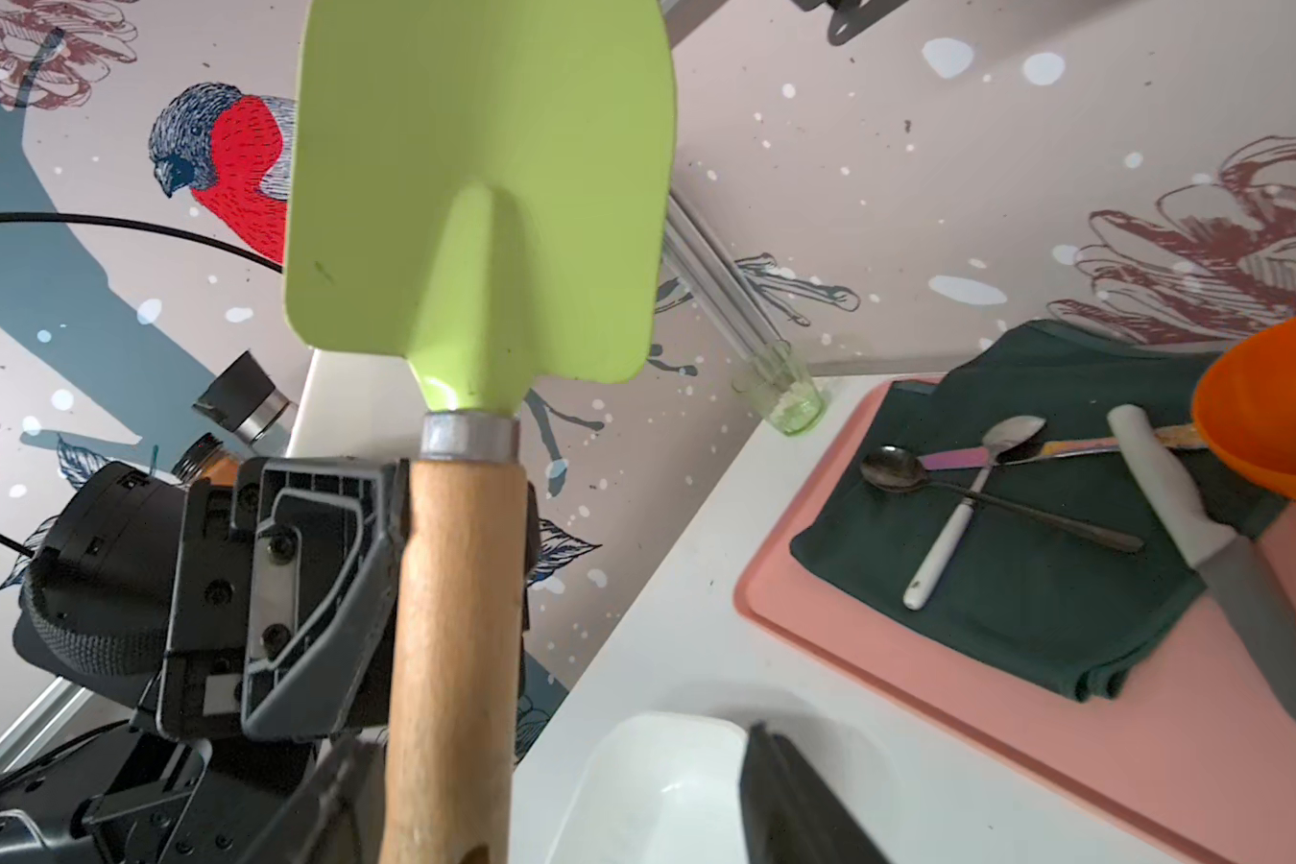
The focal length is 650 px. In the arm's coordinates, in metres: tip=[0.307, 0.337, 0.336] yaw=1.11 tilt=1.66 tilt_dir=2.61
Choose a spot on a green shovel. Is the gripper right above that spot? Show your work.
Green shovel: at (485, 141)
Spot straight below the gripper: below the image
Error right in the image ~ 0.041 m
Error up in the image ~ 0.047 m
Image right, in the arm's axes = (cos(yaw), sin(yaw)) = (cos(1.11), sin(1.11)) = (0.445, 0.896)
Image up, in the arm's axes = (-sin(yaw), cos(yaw)) = (-0.896, 0.445)
Move = error right * image right + error up * image up = 0.041 * (0.445, 0.896) + 0.047 * (-0.896, 0.445) = (-0.024, 0.058) m
New position = tip + move = (0.307, 0.337) + (-0.024, 0.058) = (0.283, 0.395) m
Distance to move = sqrt((-0.024)**2 + 0.058**2) = 0.063 m
Lined up (within 0.02 m)? 0.063 >= 0.02, so no
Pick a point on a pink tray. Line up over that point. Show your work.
Pink tray: at (1188, 756)
Spot straight below the gripper: below the image
Error right in the image ~ 0.120 m
Error up in the image ~ 0.159 m
Image right, in the arm's axes = (cos(yaw), sin(yaw)) = (cos(1.11), sin(1.11)) = (0.445, 0.896)
Image up, in the arm's axes = (-sin(yaw), cos(yaw)) = (-0.896, 0.445)
Move = error right * image right + error up * image up = 0.120 * (0.445, 0.896) + 0.159 * (-0.896, 0.445) = (-0.089, 0.178) m
New position = tip + move = (0.307, 0.337) + (-0.089, 0.178) = (0.218, 0.515) m
Distance to move = sqrt((-0.089)**2 + 0.178**2) = 0.199 m
Lined up to begin with (within 0.02 m)? 0.199 >= 0.02, so no
